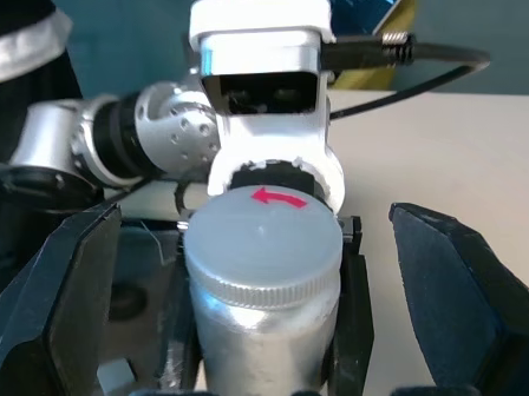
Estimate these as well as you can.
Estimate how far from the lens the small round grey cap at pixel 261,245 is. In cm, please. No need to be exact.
Close to 15 cm.
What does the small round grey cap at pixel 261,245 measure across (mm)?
49 mm, roughly.
